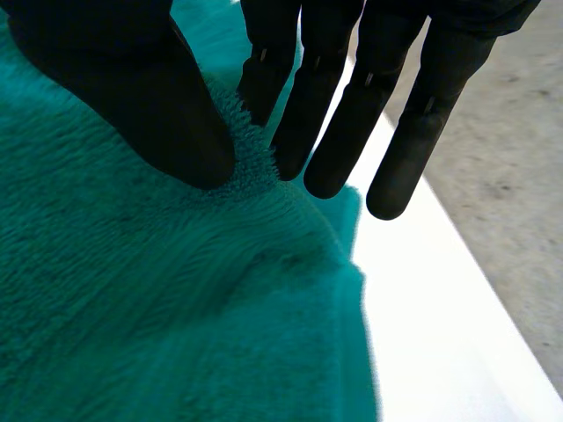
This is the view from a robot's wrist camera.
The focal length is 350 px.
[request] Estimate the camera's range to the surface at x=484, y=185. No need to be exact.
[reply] 49 cm
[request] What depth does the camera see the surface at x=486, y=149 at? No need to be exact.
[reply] 49 cm
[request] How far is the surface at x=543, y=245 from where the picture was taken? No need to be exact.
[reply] 45 cm
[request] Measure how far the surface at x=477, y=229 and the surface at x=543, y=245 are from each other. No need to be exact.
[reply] 8 cm
